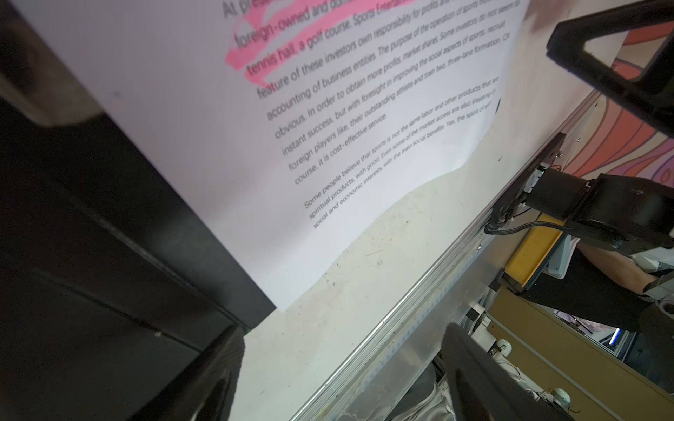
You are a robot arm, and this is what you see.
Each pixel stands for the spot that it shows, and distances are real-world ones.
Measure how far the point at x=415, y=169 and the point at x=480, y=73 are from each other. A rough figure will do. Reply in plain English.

Around 7 centimeters, point to point.

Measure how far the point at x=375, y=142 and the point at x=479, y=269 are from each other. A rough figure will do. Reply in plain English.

Around 48 centimeters, point to point.

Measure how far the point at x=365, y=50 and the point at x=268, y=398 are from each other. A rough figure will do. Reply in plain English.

Around 22 centimeters, point to point.

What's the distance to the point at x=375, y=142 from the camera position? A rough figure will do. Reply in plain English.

I'd estimate 12 centimeters.

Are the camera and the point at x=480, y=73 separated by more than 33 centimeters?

no

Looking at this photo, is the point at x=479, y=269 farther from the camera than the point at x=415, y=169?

yes

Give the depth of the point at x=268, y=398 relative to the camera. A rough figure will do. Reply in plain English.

Somewhere near 18 centimeters.

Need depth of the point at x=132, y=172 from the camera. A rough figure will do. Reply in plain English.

Roughly 7 centimeters from the viewpoint.

